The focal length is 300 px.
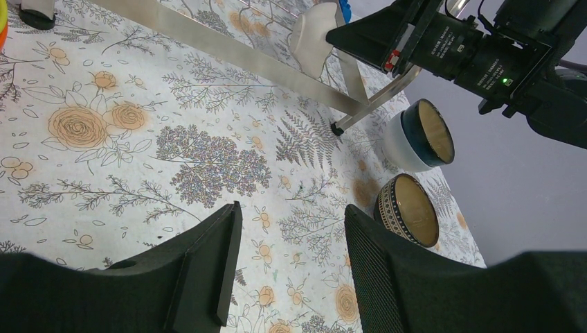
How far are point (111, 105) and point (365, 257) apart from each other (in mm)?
266

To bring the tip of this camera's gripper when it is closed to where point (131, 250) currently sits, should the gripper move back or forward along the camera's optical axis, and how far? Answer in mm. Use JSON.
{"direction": "forward", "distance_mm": 80}

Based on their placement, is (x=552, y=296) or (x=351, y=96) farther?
(x=351, y=96)

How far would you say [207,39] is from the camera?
281 mm

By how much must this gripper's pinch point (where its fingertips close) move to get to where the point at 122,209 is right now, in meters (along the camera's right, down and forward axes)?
(-0.136, 0.013, 0.088)

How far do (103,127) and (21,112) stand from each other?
52 millimetres

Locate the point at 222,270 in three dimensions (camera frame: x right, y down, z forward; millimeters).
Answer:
(-27, 37, 110)

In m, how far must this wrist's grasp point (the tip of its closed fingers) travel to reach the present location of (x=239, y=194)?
0.176

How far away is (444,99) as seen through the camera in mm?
772

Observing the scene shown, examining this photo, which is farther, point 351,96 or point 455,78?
point 351,96

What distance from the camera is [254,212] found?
12.55 inches

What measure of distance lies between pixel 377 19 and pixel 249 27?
0.206m

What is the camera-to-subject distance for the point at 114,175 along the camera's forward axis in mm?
243

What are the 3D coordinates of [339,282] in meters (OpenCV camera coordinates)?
(0.054, 0.135, 0.359)

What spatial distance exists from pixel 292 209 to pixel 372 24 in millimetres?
233

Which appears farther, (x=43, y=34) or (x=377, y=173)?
(x=377, y=173)

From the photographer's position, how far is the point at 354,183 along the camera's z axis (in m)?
0.464

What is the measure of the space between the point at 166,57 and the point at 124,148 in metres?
0.125

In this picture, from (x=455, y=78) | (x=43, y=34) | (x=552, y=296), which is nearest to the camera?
(x=552, y=296)

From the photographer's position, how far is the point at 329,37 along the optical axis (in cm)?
36.1

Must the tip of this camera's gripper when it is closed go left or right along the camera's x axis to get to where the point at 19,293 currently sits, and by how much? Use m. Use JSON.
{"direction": "left", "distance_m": 0.030}

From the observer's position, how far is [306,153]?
1.368ft

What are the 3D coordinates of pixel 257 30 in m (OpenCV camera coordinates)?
(-0.058, -0.216, 0.461)

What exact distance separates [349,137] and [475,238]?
0.498 meters

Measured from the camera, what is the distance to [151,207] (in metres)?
0.252

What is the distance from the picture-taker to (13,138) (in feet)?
0.688

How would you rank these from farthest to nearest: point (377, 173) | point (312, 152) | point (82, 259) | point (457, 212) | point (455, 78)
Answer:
point (457, 212)
point (377, 173)
point (312, 152)
point (455, 78)
point (82, 259)
